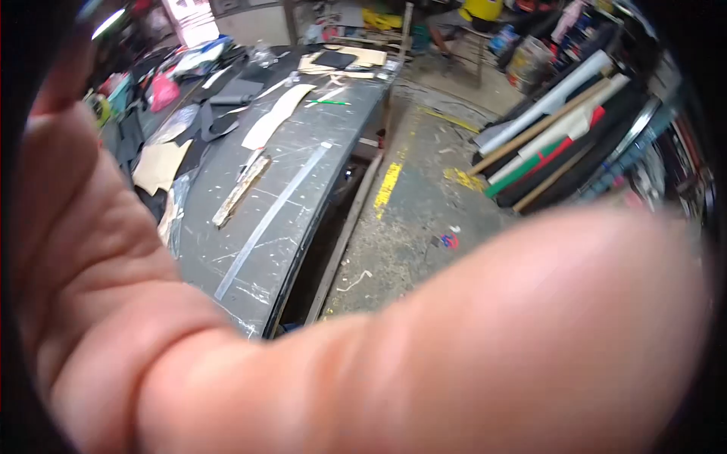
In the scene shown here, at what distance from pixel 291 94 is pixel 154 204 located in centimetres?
69.6

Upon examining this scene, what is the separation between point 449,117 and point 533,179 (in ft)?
3.059

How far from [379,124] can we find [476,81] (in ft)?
4.089

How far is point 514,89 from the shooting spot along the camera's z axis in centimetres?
163.9

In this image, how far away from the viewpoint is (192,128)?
2.560 ft

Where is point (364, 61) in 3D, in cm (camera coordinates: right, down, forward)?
(0.0, -82.5, 86.0)

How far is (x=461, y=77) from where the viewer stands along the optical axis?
1.707m

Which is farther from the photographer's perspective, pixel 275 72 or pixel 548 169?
pixel 548 169

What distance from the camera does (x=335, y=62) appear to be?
860 millimetres

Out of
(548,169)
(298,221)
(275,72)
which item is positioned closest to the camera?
(298,221)

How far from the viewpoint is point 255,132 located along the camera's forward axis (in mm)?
723

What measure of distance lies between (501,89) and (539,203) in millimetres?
1291

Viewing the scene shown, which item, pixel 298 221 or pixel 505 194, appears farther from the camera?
pixel 505 194

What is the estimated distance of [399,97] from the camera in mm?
1906

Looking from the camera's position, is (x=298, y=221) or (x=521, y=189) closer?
(x=298, y=221)

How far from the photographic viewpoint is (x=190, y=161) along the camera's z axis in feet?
2.353

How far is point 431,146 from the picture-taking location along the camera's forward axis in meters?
1.779

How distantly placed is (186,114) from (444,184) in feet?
5.757

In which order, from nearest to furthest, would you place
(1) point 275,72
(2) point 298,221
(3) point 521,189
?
1. (2) point 298,221
2. (1) point 275,72
3. (3) point 521,189

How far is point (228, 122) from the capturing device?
2.483 feet

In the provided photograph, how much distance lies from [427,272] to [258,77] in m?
1.499

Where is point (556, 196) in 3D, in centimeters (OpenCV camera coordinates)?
(144.9, -31.0, 128.9)

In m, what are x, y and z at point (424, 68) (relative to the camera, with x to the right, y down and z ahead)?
(0.578, -1.629, 1.761)
